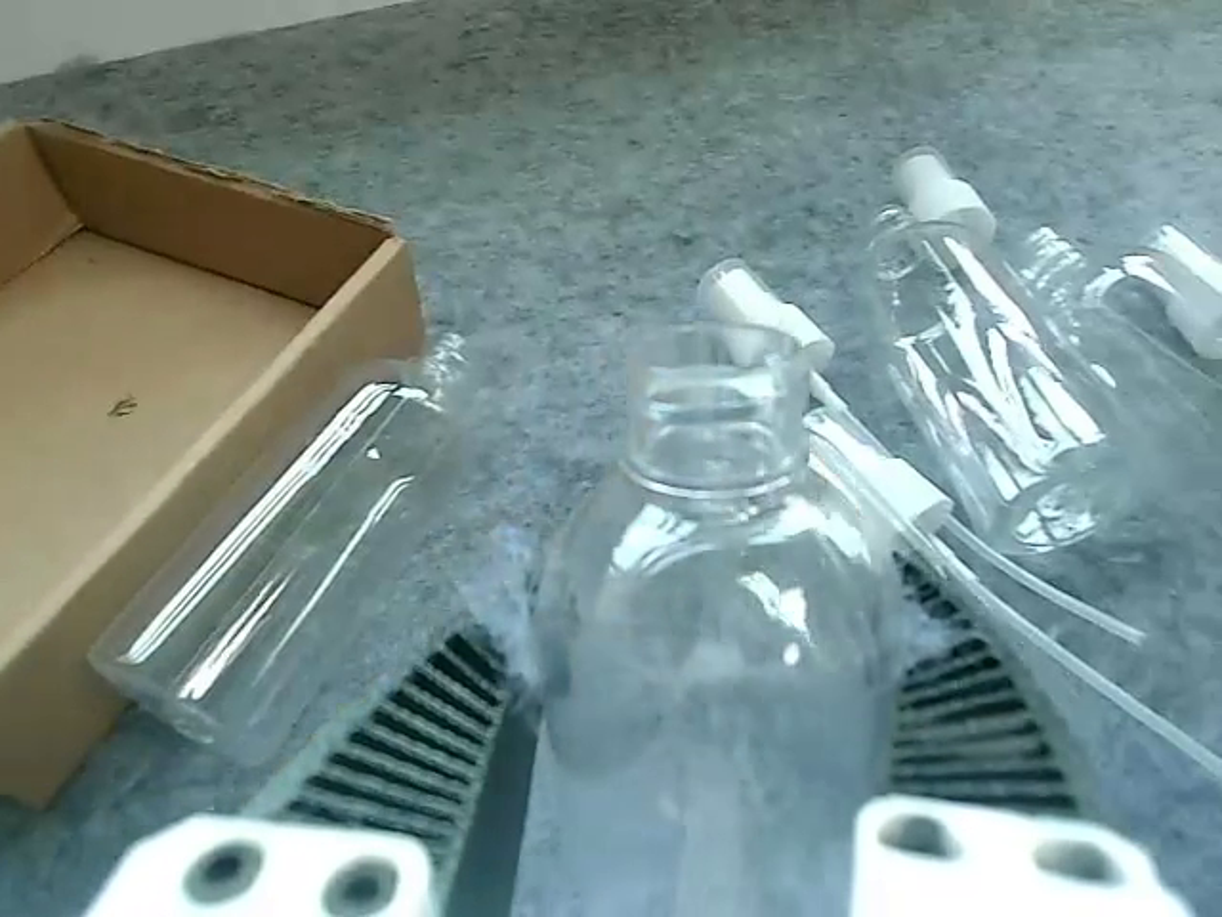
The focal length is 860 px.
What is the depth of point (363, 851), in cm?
7.6
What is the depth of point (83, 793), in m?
0.185
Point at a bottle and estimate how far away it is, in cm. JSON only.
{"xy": [718, 602], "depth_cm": 10.1}
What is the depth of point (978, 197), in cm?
27.2
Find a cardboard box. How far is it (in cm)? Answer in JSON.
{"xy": [188, 304], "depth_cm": 27.4}
